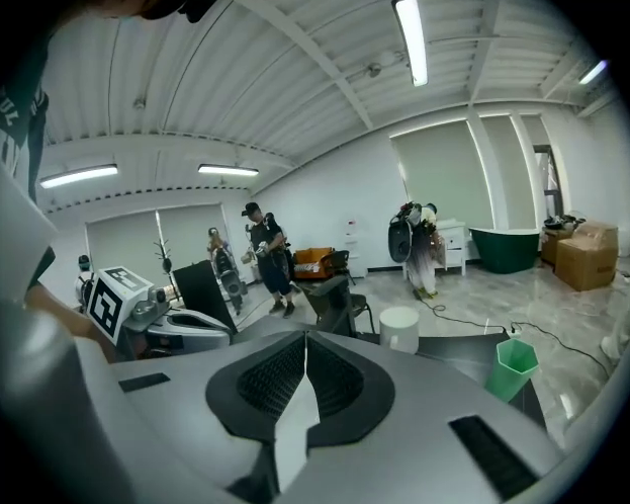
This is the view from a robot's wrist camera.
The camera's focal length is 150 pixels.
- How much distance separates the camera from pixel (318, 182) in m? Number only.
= 3.27
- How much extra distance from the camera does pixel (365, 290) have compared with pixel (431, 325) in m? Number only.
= 1.13
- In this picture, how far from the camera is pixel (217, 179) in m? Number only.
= 3.12
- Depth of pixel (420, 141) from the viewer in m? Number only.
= 2.14
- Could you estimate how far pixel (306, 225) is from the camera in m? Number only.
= 3.66
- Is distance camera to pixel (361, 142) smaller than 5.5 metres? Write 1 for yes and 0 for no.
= 1
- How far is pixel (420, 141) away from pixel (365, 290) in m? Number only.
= 2.88
